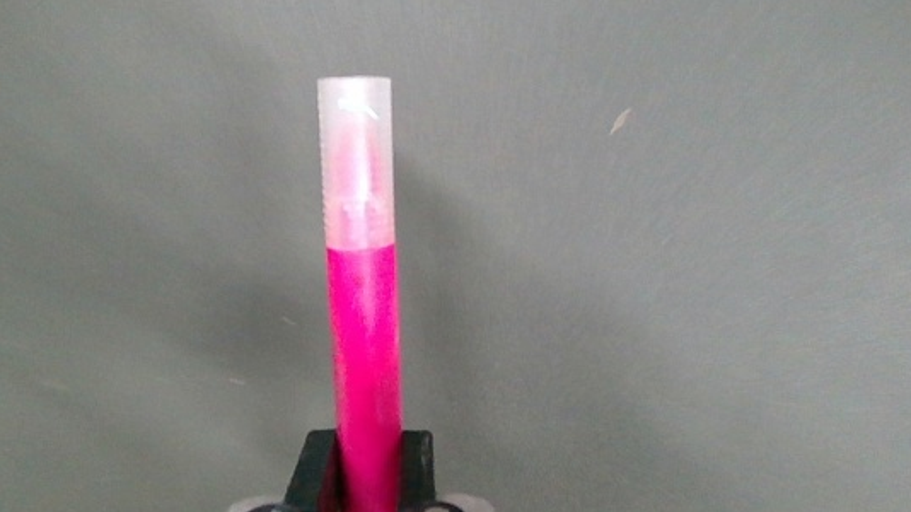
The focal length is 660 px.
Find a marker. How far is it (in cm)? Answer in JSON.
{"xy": [352, 104], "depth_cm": 13.0}
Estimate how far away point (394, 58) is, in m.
0.209
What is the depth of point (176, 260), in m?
0.225
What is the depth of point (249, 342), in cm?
23.0
